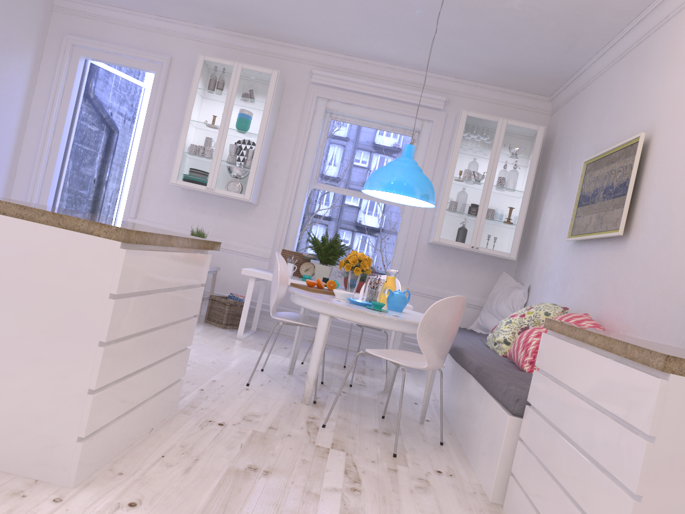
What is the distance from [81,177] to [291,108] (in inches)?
101

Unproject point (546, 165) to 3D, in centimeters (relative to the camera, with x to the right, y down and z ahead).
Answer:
(200, -90, 582)

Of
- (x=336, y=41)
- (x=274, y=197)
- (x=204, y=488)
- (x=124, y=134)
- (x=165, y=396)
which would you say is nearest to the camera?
(x=204, y=488)

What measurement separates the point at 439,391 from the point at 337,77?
10.8 ft

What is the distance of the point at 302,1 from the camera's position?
500 centimetres

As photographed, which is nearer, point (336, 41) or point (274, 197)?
point (336, 41)

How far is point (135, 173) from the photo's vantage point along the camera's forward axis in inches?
247

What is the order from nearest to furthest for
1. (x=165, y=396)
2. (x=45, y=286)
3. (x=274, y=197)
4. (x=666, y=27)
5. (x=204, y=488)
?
(x=45, y=286), (x=204, y=488), (x=165, y=396), (x=666, y=27), (x=274, y=197)

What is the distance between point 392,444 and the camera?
312 centimetres

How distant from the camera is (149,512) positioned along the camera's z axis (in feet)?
6.03

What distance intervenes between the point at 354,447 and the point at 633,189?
2319mm

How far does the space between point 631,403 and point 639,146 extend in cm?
239

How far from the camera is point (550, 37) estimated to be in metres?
4.63

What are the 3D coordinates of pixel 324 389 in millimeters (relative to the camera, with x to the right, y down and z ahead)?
(-120, 901, 4024)

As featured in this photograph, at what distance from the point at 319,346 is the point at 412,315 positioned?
0.73 m

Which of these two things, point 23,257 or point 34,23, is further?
point 34,23

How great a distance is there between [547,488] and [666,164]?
2.08m

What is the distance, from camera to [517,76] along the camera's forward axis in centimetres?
561

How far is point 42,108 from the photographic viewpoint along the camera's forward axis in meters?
6.28

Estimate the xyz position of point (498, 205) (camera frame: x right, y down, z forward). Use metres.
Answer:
(1.49, -0.50, 5.67)

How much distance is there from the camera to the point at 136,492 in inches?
77.0

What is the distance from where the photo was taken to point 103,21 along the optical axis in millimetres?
6258

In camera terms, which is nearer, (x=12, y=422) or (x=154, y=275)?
(x=12, y=422)
